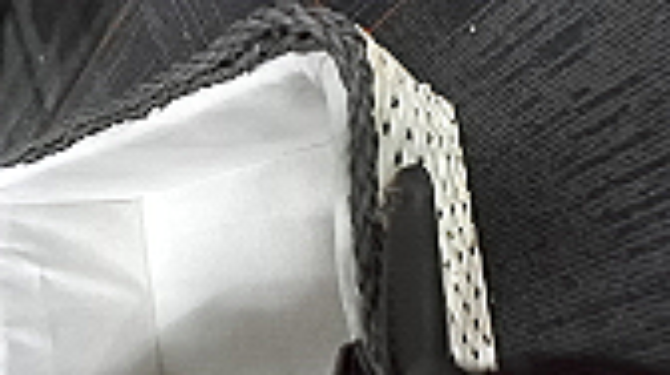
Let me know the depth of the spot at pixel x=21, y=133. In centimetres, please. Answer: Estimated at 69.1 centimetres.
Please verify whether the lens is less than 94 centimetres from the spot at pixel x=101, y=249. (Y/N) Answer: Y
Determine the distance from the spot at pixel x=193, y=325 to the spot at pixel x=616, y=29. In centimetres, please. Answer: Just about 46.1 centimetres.
